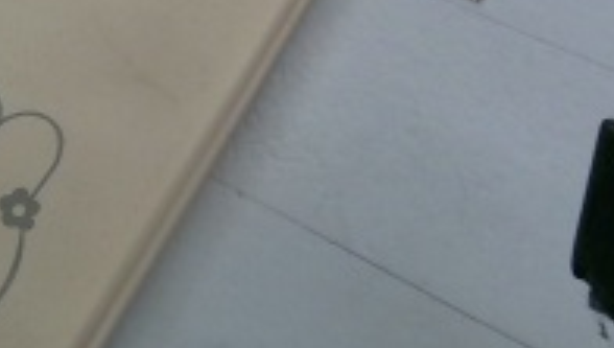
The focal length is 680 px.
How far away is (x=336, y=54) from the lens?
0.21 metres

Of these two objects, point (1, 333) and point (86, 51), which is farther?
point (86, 51)

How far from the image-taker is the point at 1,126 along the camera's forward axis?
0.19 meters

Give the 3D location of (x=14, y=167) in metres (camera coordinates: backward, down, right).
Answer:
(-0.182, -0.001, -0.082)

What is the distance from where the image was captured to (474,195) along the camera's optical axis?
0.20 m

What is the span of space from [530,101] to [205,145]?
0.10 meters

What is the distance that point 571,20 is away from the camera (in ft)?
0.76

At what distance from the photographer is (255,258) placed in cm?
18.4

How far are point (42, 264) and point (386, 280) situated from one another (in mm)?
90

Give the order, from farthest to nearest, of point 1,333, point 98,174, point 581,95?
1. point 581,95
2. point 98,174
3. point 1,333

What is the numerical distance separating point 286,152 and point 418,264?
4.6 cm

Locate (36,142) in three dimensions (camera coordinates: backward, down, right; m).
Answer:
(-0.186, -0.009, -0.078)

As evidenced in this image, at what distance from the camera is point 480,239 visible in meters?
0.20

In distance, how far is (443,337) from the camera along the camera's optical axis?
0.18 metres

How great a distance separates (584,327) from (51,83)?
15.8 cm

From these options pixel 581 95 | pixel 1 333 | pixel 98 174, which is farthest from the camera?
pixel 581 95

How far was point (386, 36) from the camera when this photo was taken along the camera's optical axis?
219 mm

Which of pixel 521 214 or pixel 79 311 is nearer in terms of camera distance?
pixel 79 311

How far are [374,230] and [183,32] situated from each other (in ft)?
0.27

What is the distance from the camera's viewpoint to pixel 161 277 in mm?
178

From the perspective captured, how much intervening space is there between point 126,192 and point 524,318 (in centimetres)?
10.7

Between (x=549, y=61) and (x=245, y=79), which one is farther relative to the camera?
(x=549, y=61)

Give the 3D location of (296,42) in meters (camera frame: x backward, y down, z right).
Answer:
(-0.214, -0.041, -0.004)
